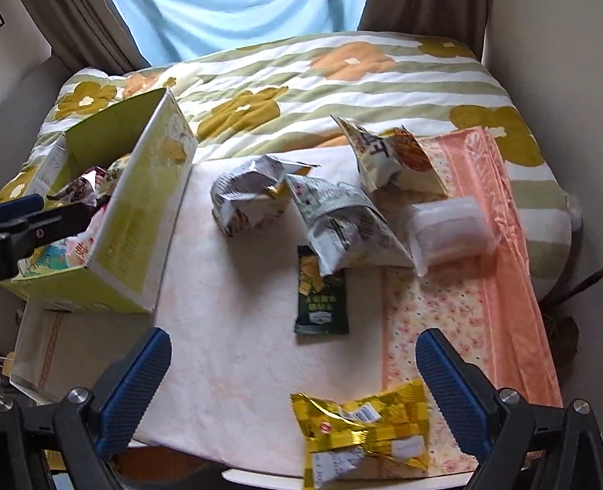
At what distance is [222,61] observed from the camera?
100.3cm

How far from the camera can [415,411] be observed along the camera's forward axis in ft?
0.703

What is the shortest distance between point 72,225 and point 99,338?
0.882ft

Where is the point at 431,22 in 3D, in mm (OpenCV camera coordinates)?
(561, -941, 930)

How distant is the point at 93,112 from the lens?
0.933 meters

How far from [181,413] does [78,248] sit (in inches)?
8.30

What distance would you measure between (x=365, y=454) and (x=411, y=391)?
74 millimetres

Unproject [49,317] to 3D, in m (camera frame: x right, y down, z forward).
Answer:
(-0.390, 0.114, 0.337)

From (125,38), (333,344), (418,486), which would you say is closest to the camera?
(418,486)

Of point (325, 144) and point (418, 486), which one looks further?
point (325, 144)

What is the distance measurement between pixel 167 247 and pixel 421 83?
2.652 ft

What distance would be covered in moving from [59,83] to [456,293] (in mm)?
1845

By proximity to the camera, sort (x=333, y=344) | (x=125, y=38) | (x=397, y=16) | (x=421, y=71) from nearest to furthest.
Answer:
(x=333, y=344) → (x=421, y=71) → (x=397, y=16) → (x=125, y=38)

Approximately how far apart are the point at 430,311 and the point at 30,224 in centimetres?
31.9

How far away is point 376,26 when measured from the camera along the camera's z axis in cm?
100.3

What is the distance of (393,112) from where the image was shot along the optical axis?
2.277 ft

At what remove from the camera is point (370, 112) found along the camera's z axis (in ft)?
2.314

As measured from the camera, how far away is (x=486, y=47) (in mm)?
904

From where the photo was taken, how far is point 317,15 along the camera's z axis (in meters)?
1.129

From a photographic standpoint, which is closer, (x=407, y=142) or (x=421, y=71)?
(x=407, y=142)

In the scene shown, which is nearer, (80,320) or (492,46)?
(80,320)

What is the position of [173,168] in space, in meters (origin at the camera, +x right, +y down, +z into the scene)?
(-0.171, -0.103, 0.370)

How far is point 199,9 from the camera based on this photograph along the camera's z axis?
1.086 meters
